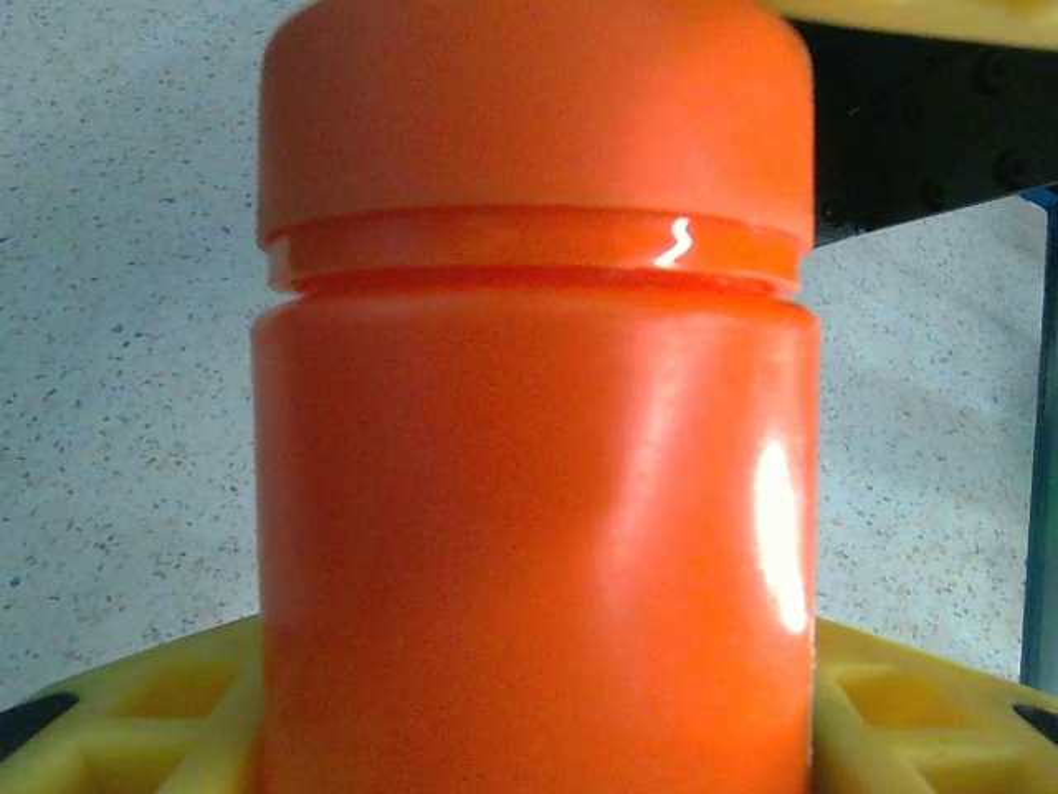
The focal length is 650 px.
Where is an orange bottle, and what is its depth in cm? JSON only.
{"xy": [534, 376], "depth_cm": 4.6}
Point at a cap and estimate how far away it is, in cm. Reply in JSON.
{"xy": [655, 106], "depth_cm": 4.7}
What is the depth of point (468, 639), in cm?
4.7
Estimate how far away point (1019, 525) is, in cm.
35.7
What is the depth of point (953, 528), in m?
0.344
